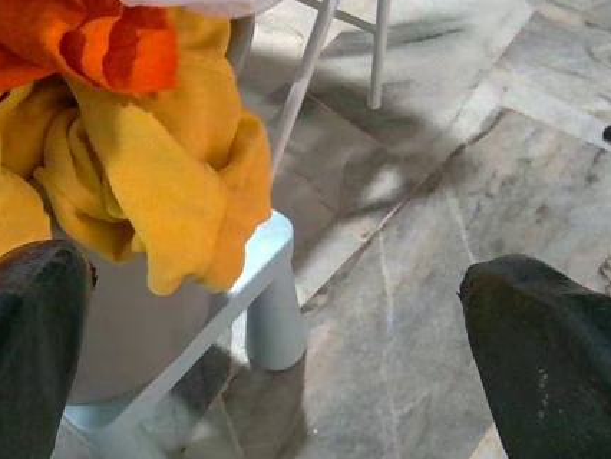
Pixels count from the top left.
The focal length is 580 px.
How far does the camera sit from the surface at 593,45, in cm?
roughly 130.3cm

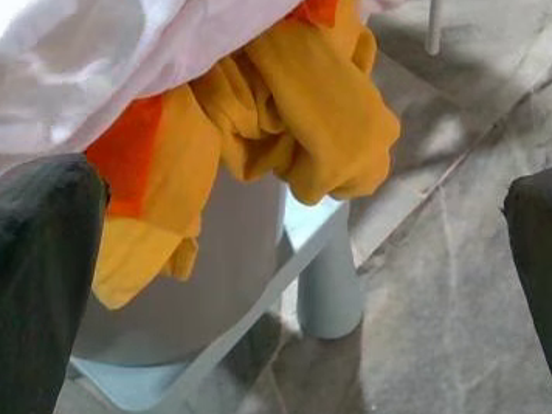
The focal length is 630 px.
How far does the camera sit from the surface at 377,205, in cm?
roughly 94.6cm

